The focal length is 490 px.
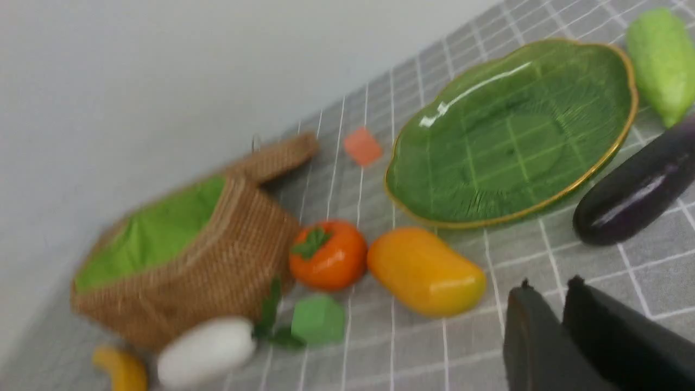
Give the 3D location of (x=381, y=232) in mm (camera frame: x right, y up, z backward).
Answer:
(26, -30, -532)

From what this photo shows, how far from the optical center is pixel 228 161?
93.6 cm

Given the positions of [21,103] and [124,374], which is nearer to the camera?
[124,374]

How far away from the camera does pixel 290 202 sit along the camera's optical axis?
701 millimetres

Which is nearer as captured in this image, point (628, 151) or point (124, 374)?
point (628, 151)

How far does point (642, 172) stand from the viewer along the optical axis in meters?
0.344

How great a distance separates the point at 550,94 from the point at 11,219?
3.520 ft

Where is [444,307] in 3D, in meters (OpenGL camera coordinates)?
(0.066, -0.079, -0.378)

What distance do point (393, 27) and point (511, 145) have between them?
34.6 centimetres

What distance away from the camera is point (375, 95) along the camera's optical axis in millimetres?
762

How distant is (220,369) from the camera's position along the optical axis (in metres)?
0.494

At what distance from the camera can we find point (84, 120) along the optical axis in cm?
87.5

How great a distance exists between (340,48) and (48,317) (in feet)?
2.515

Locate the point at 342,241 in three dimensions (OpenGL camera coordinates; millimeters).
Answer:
(-15, -36, -475)

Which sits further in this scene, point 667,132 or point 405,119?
point 405,119

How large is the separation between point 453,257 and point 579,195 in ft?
0.389

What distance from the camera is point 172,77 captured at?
0.823 metres

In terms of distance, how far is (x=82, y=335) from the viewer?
0.804 metres

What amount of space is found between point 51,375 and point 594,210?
0.815 m

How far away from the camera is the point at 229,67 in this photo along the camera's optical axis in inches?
31.81

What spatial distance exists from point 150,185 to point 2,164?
0.256 m

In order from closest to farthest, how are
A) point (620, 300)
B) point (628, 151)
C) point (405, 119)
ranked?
point (620, 300) < point (628, 151) < point (405, 119)

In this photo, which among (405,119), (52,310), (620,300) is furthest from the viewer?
(52,310)
